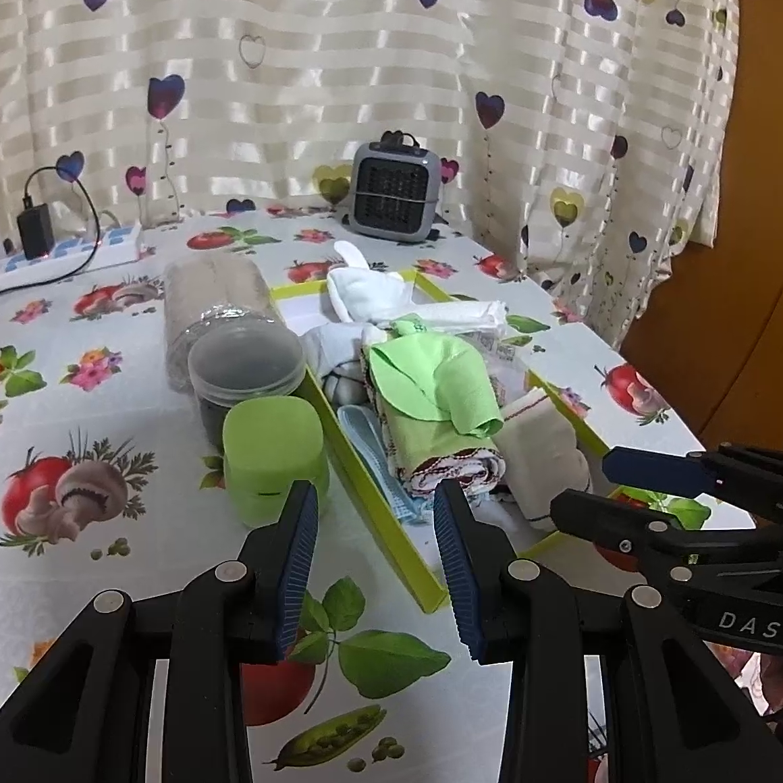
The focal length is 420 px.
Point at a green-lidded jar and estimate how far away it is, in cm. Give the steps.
Location: (273, 439)
Endpoints: (224, 468), (325, 450)
Apparent span = sqrt((325 - 224)**2 + (468 - 450)**2) = 103 px
Real span ~ 4.7 cm
Depth = focal length * real span / apparent span = 420 * 4.7 / 103 = 19.2 cm
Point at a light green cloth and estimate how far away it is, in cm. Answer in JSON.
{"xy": [431, 374], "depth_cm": 21.9}
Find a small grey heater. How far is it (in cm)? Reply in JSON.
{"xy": [393, 195], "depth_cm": 50.9}
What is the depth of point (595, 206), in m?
0.693
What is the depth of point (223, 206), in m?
0.581
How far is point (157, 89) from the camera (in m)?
0.400
